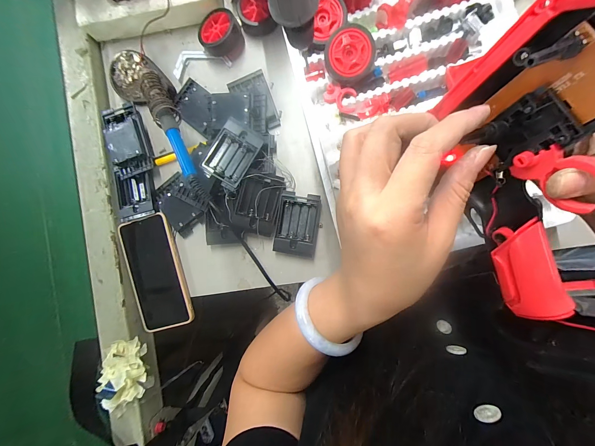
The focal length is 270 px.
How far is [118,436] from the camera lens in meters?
0.380

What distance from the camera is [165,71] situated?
0.391 meters

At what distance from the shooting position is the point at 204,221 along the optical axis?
376mm

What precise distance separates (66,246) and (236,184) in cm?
34.2

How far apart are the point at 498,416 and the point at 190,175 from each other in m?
0.329

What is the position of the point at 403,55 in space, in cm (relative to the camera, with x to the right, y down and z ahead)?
(12.8, -20.2, 32.4)

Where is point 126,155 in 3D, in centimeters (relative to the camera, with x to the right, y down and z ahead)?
(-24.2, -9.6, 37.8)

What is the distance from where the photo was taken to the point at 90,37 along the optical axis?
15.73 inches

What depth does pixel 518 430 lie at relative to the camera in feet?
0.573

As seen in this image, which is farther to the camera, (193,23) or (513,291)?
(193,23)

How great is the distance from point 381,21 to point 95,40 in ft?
1.370

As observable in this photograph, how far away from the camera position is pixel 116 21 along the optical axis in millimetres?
369

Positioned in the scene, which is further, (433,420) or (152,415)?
(152,415)

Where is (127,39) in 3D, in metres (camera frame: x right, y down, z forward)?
(-0.260, -0.281, 0.409)

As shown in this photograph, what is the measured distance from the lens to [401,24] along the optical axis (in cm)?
31.7

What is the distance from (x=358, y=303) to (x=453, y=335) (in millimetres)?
216

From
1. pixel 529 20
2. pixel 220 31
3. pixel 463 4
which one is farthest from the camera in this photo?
pixel 220 31

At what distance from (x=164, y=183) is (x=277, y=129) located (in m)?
0.184

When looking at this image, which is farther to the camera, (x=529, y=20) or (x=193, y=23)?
(x=193, y=23)

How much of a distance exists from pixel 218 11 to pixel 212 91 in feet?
0.331

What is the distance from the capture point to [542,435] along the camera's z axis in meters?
0.166

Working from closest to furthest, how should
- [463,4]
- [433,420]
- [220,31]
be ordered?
[433,420] → [463,4] → [220,31]

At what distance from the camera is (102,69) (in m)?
0.409
